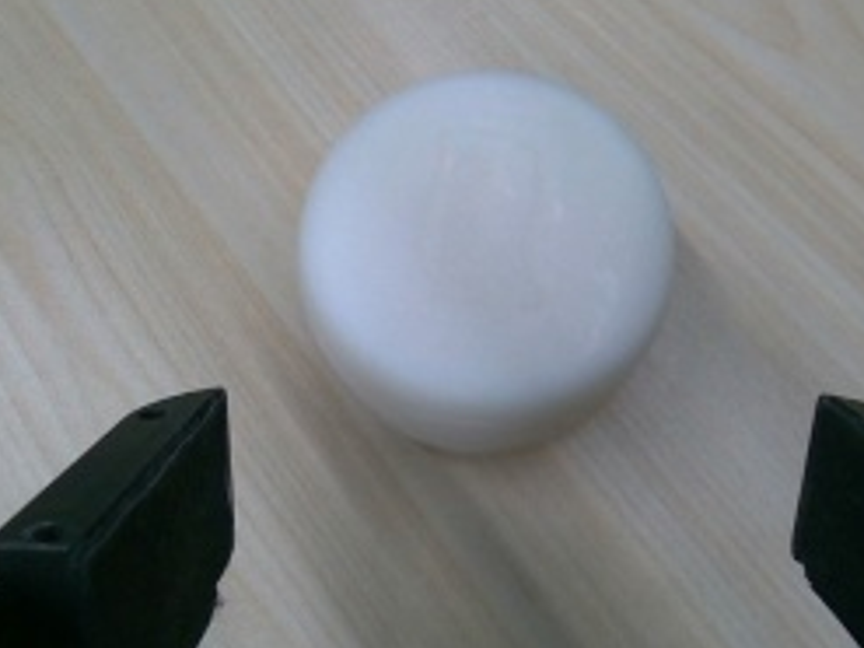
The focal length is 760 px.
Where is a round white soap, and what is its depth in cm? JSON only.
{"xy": [487, 239], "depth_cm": 12.4}
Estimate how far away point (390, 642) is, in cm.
14.4
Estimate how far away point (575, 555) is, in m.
0.15
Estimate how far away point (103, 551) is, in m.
0.06
